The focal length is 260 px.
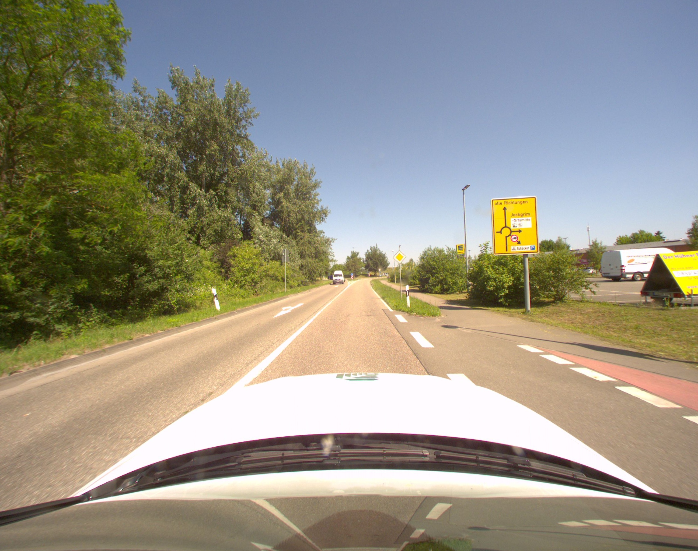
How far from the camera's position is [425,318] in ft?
29.3

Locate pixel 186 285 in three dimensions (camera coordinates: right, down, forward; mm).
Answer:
(-7153, 490, 11154)

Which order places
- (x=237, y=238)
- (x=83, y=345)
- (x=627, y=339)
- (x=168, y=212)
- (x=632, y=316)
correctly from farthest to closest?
(x=237, y=238), (x=168, y=212), (x=632, y=316), (x=627, y=339), (x=83, y=345)

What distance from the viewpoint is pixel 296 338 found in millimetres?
6426

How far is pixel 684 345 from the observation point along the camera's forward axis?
5.43 m

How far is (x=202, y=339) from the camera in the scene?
6.48 m

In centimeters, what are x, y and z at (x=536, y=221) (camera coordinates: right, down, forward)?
(705, -200, 1007)

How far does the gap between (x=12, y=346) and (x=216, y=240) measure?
23406 mm

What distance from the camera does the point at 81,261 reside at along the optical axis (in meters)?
8.56

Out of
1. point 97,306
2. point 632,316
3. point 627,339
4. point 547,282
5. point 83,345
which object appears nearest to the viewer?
point 83,345

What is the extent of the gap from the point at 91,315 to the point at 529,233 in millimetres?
15911

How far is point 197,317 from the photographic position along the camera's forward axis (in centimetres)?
875

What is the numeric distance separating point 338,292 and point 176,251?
42.6 feet

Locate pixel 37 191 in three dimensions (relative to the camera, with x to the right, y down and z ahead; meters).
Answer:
(-7.83, -2.00, 6.46)

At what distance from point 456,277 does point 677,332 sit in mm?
15030

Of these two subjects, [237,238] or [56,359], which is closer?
[56,359]

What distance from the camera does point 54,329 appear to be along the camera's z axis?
771 centimetres

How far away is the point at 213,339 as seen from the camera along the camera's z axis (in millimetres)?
6381

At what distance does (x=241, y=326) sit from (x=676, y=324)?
11.7m

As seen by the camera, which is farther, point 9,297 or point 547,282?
point 547,282

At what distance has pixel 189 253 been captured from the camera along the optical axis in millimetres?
11358

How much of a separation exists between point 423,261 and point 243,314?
16.8 m

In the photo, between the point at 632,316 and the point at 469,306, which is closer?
the point at 632,316
